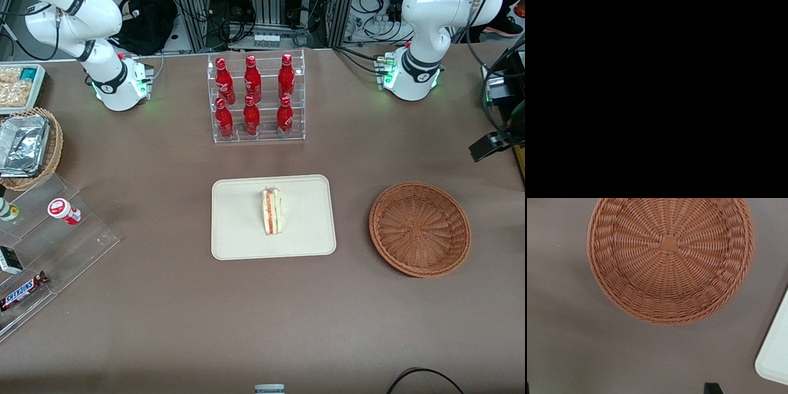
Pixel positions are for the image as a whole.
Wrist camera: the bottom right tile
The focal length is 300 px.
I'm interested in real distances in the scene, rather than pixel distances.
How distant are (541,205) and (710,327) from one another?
418 mm

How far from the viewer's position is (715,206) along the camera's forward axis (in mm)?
535

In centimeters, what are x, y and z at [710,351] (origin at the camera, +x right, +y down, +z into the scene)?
(11.2, 11.7, 63.0)

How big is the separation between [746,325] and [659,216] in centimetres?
27.9

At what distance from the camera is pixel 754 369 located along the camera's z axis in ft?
2.087

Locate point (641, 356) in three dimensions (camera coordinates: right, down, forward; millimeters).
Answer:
(-35, 130, 642)

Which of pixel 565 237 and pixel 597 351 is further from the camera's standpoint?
pixel 597 351

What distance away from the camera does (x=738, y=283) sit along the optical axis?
529 mm

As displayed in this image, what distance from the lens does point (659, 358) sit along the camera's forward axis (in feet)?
2.104

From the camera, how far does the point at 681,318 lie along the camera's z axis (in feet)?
1.843

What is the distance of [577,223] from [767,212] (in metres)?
0.359

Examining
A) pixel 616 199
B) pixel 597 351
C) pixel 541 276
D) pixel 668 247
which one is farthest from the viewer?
pixel 597 351

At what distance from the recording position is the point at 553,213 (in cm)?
56.8

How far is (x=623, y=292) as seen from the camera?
1.866ft

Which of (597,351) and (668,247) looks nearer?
(668,247)

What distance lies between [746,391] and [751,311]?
0.599ft

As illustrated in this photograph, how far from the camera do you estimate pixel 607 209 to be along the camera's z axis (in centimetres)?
51.8

